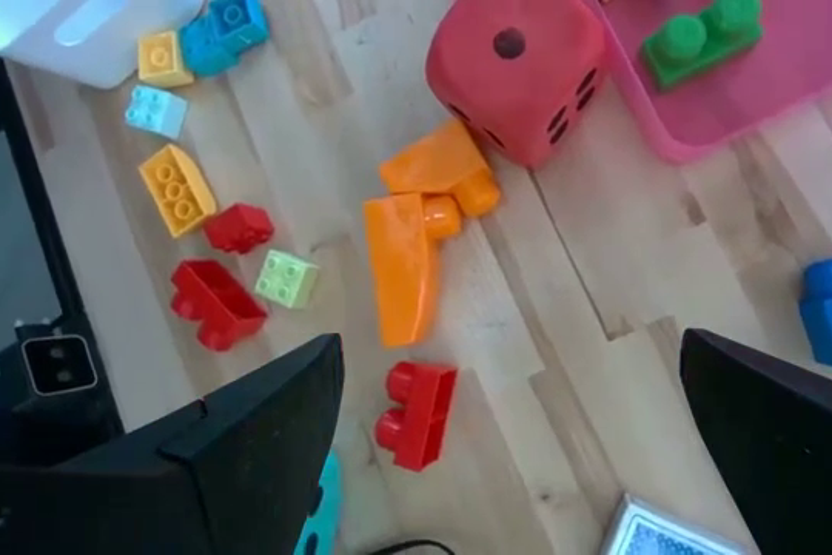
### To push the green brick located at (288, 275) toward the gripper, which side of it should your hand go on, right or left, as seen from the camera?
Left

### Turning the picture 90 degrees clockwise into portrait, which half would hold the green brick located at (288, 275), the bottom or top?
Top

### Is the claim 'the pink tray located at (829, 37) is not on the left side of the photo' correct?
Yes

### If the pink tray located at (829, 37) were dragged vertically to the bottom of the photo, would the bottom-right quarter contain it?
Yes

